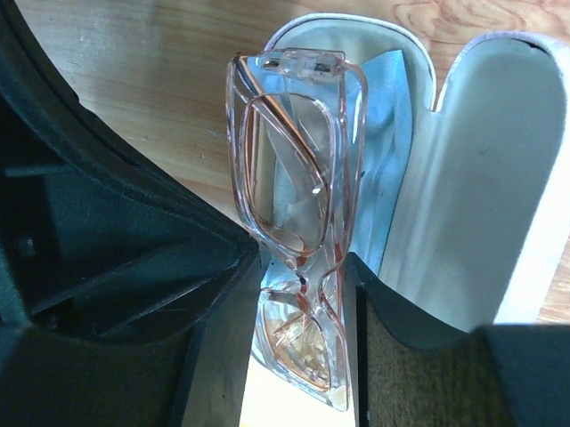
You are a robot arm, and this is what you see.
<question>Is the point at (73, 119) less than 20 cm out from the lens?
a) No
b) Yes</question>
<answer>b</answer>
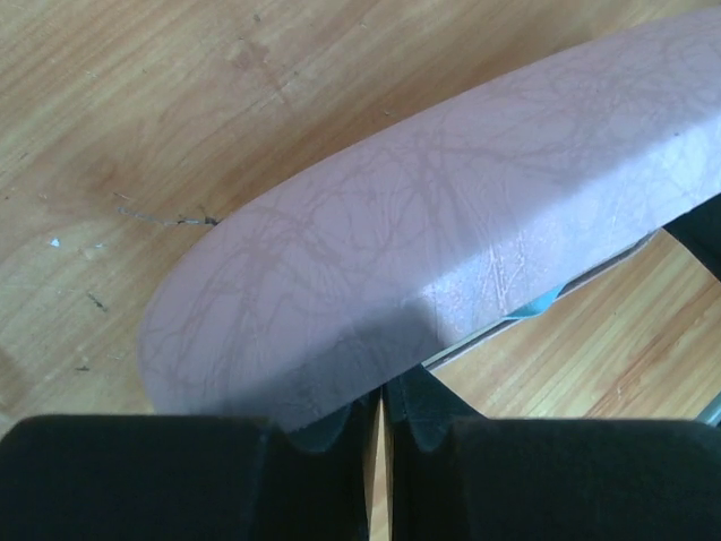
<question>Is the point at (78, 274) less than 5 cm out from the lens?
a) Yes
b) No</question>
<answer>b</answer>
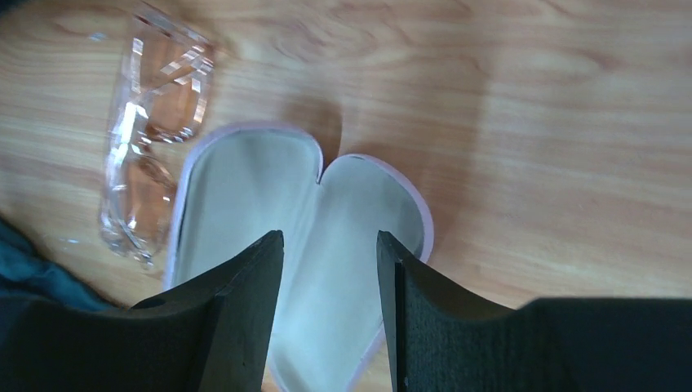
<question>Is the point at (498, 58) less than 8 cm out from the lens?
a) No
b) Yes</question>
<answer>a</answer>
